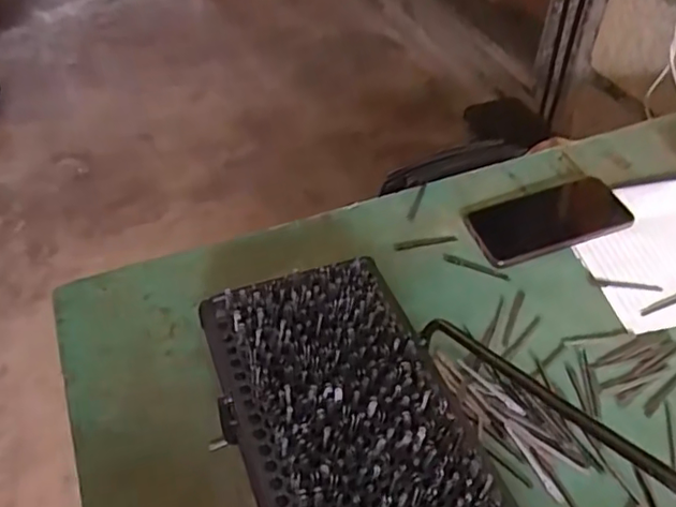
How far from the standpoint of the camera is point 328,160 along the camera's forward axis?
71.07 inches

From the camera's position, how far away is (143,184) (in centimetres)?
154.5

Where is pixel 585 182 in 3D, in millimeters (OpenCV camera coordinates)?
(270, -77, 668)

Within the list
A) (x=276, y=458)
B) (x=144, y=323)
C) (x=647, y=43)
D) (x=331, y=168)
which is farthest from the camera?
(x=331, y=168)

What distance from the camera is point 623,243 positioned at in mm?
620

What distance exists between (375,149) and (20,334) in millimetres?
992

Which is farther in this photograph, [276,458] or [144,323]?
[144,323]

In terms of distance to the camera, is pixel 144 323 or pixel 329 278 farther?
pixel 144 323

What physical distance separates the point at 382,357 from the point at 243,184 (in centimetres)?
119.6

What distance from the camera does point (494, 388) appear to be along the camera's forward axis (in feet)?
1.677

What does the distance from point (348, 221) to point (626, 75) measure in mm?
916

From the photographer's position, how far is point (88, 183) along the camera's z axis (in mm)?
1586

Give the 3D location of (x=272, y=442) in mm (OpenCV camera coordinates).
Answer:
(-42, 121, 407)

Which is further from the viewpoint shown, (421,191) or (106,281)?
(421,191)

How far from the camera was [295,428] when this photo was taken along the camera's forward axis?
0.404 m

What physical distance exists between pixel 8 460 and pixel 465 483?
3.404 feet

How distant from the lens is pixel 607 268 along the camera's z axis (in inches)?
23.69

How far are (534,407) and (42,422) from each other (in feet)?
3.272

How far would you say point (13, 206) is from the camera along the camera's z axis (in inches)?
63.09

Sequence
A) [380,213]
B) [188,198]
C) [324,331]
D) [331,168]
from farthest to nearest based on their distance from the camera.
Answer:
[331,168] > [188,198] > [380,213] > [324,331]

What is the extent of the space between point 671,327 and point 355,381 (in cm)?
32.4

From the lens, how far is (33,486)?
1.113 m

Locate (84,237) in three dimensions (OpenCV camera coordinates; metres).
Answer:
(-0.581, -0.038, 1.466)
